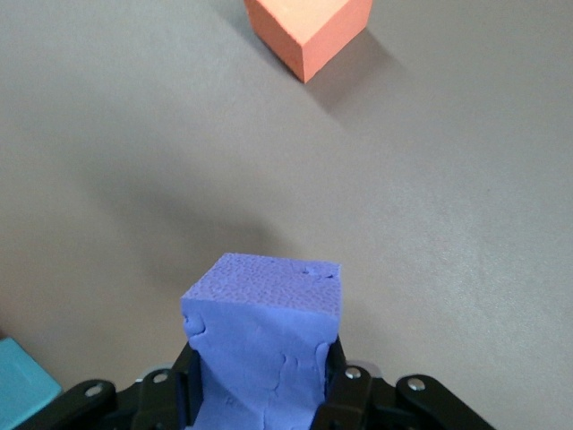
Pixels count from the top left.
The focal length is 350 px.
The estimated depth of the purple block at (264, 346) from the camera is 126 mm.
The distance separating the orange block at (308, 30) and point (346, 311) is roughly 191 mm.
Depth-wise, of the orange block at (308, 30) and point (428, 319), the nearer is the orange block at (308, 30).
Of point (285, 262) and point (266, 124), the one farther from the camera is point (266, 124).
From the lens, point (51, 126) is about 278 mm away.
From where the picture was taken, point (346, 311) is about 258 mm away.
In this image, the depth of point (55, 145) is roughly 277 mm.
